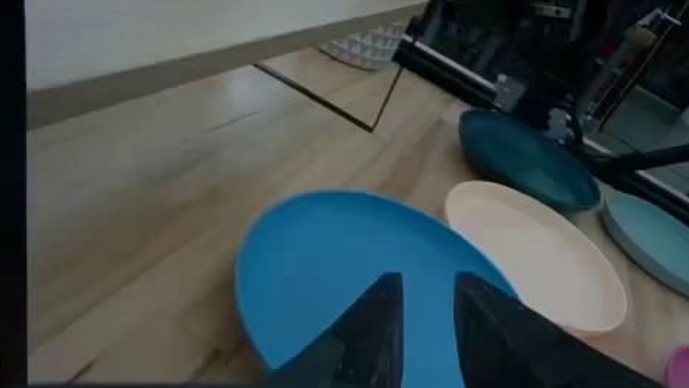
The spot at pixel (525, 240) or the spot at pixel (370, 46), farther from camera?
The spot at pixel (370, 46)

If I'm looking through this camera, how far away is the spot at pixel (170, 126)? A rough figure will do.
369 millimeters

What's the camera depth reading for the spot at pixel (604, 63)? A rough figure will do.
650 millimeters

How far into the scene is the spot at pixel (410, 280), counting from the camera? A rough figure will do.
313 millimeters

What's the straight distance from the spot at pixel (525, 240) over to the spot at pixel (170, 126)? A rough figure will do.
322 millimeters

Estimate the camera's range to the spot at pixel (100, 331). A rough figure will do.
224 millimeters

